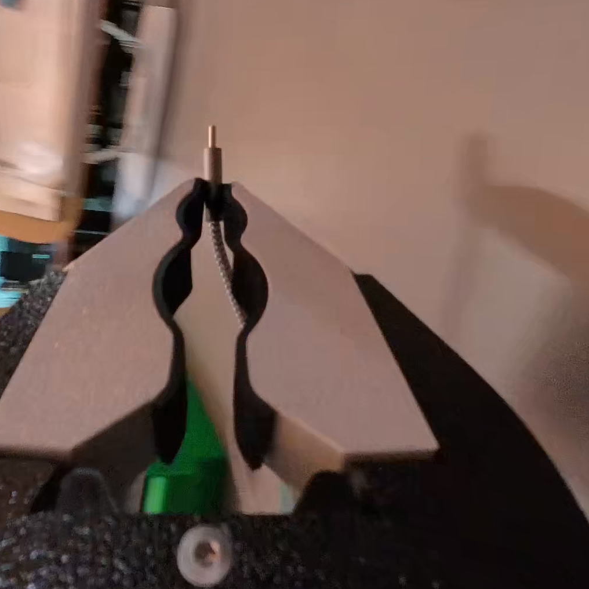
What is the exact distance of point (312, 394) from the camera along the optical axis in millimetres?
76

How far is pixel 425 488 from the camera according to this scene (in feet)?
0.223

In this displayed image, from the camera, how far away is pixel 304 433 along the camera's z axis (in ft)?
0.232

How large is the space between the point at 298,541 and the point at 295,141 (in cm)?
22.3

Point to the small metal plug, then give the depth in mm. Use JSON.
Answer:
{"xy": [212, 154], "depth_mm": 143}

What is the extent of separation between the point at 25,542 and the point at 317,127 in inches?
8.55

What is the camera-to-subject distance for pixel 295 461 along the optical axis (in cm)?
7.4

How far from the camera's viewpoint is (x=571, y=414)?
0.139 meters

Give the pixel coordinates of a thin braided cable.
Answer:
(224, 265)

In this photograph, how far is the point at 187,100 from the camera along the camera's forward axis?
1.349ft

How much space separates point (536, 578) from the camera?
62 millimetres

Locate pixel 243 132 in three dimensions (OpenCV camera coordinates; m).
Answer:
(-0.036, -0.111, 0.304)

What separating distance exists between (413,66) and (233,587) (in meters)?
0.181

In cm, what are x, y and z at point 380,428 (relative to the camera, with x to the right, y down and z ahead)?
(1.1, 1.8, 7.4)

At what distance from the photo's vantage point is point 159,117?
0.490 meters
